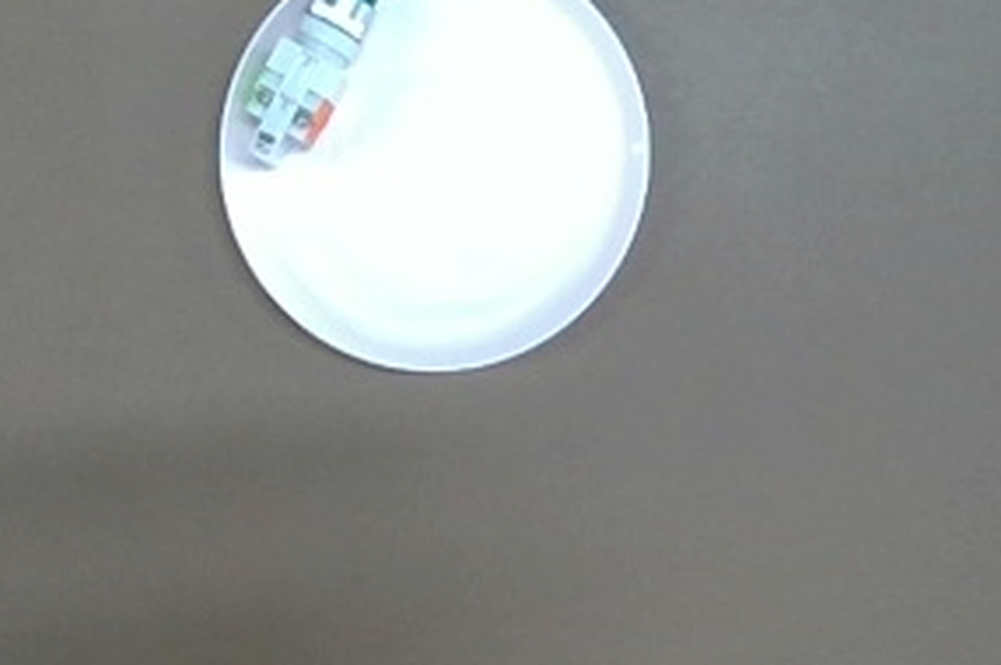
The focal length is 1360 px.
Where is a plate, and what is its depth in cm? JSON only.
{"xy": [456, 215], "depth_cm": 59.8}
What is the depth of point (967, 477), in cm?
60.9
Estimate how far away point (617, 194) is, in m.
0.591
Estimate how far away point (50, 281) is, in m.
0.608
